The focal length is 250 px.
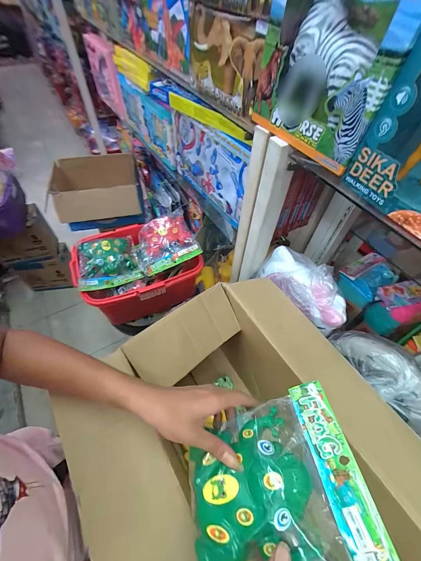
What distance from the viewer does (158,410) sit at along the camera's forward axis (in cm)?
32.4

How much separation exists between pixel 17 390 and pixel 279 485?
1.497 metres

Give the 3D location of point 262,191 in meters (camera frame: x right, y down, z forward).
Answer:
(0.118, -0.202, 0.559)

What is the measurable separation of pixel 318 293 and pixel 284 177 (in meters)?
0.267

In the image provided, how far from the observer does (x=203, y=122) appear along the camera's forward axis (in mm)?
695

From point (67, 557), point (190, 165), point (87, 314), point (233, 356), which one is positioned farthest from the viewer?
point (87, 314)

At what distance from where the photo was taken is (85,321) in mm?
1704

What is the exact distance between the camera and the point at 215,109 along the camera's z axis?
2.032 ft

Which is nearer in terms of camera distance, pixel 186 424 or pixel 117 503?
pixel 186 424

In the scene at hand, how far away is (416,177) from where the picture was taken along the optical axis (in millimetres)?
421

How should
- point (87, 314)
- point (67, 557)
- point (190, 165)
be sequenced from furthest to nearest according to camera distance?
point (87, 314), point (190, 165), point (67, 557)

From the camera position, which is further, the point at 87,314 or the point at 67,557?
the point at 87,314

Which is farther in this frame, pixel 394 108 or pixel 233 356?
pixel 233 356

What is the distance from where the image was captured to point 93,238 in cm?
86.0

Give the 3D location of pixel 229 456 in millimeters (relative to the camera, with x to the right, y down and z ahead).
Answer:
(23, 222, 312)

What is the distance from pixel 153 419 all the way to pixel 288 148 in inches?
19.96

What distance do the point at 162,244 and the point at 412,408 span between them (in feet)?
2.431

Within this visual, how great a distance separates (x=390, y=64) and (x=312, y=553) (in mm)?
558

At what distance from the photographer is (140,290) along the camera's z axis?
748 millimetres

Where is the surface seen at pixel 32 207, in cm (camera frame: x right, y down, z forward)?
(-92.1, -37.6, 128.1)

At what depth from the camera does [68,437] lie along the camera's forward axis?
1.335ft

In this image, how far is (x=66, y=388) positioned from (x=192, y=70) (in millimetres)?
756

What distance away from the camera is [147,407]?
0.326 metres
